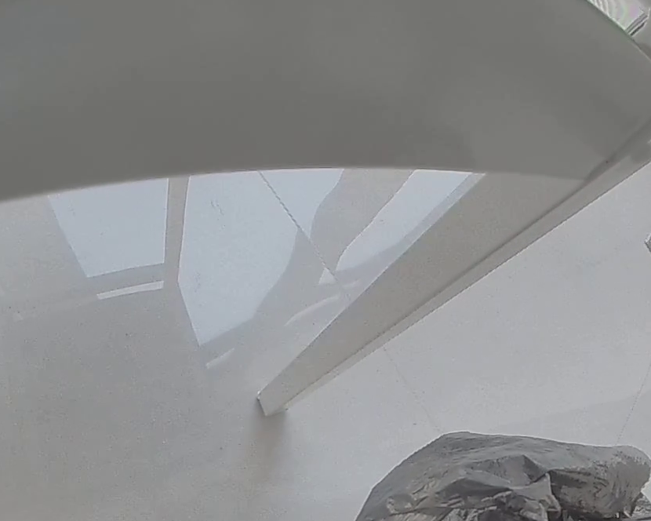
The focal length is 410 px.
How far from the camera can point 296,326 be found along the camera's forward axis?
0.448 m

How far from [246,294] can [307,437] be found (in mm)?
168

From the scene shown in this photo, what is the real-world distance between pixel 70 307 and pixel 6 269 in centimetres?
8.4

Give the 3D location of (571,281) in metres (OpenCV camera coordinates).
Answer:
(0.490, 0.023, 0.741)

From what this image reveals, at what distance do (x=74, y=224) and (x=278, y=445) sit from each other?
1.057 ft

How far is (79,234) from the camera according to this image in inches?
15.89

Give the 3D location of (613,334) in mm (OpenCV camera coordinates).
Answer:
(603, 127, 728)

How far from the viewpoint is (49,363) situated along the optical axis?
0.326 m

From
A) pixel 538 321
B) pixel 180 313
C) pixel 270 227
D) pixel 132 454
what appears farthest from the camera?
pixel 538 321

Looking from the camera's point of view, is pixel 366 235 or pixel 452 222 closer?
pixel 452 222

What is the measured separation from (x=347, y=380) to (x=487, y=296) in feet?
0.962

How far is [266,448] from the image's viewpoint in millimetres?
363

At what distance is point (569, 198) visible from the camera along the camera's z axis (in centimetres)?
11.5

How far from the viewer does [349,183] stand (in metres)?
0.603

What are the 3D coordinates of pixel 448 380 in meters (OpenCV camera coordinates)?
(0.159, 0.150, 0.494)

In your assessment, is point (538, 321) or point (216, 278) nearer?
point (216, 278)

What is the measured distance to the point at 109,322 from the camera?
1.212 feet

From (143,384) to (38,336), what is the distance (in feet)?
0.376

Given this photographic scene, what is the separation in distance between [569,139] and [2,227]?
0.489m

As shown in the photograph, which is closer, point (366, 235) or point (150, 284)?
point (150, 284)

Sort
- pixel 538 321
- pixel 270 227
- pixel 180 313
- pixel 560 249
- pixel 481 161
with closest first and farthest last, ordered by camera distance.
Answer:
pixel 481 161
pixel 180 313
pixel 270 227
pixel 538 321
pixel 560 249

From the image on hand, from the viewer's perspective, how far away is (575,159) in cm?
9.5

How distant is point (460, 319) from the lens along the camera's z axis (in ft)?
1.825
